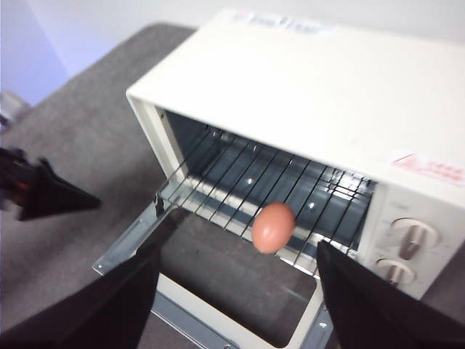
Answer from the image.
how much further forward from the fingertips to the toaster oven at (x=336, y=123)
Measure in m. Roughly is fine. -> 0.19 meters
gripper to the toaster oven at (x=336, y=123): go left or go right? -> Right
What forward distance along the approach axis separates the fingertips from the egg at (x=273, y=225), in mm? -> 204 millimeters
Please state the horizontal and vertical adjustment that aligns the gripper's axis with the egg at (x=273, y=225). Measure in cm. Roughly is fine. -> Right: 4 centimeters, then down: 11 centimeters
